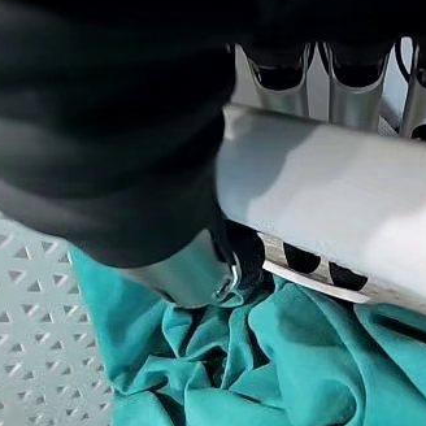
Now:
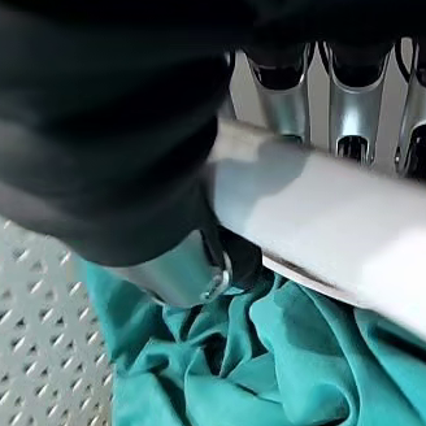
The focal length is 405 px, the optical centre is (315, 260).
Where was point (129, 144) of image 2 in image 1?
on the gripper
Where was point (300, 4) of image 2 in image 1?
on the gripper
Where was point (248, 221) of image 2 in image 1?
moved
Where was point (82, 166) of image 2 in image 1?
on the gripper
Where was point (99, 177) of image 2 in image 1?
on the gripper
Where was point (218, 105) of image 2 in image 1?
on the gripper
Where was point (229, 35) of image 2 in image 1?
on the gripper
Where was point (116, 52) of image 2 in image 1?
on the gripper
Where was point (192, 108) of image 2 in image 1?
on the gripper
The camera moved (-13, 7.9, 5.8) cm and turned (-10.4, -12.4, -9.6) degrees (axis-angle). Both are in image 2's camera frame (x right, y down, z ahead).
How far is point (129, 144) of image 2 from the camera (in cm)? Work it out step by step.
Same point in image 1: it moves with the camera, so can't triangulate
Depth by eye ≈ 6.1 cm
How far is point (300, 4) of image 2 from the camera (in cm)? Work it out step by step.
Same point in image 1: it moves with the camera, so can't triangulate
Depth by eye ≈ 6.7 cm
